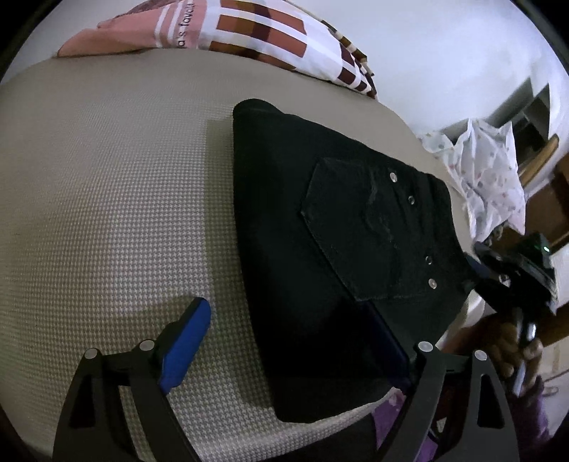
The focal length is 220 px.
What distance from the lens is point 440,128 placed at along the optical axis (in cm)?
89.8

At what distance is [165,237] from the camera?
0.12 meters

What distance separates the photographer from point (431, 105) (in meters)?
0.73

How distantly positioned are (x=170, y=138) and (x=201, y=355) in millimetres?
170

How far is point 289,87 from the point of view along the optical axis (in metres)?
0.29

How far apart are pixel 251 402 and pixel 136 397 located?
0.270 feet

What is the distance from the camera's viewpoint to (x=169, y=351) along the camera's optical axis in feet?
0.21

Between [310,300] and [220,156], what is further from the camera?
[220,156]

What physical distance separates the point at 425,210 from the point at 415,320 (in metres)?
0.12

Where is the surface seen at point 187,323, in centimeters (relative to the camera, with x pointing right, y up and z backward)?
(-4.3, -3.7, -8.5)

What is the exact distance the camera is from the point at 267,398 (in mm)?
107

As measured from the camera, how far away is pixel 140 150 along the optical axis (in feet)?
0.46

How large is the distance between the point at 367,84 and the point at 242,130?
1.921 ft

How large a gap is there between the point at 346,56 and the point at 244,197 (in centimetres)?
58.0

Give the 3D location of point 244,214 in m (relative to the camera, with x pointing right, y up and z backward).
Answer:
(-0.024, 0.016, -0.131)

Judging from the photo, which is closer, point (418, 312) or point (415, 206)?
point (418, 312)

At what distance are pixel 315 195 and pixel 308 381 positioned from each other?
11.6 cm

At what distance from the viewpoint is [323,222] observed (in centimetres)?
14.0

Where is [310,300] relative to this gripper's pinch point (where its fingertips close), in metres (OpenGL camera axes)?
(0.014, 0.003, 0.017)

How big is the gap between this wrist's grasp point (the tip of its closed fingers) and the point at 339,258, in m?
0.04

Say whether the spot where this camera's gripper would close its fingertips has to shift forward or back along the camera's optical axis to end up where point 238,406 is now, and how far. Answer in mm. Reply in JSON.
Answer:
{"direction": "back", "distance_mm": 32}

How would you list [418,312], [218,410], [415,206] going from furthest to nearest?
[415,206]
[418,312]
[218,410]

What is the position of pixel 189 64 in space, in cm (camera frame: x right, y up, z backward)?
(-13.8, 25.3, -21.7)

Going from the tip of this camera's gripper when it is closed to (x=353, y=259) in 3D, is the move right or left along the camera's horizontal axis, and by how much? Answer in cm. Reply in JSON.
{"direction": "right", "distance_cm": 4.5}

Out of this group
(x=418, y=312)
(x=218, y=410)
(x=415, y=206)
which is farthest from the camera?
(x=415, y=206)

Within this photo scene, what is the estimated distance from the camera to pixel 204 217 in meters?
0.14

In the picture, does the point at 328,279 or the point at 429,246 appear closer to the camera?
the point at 328,279
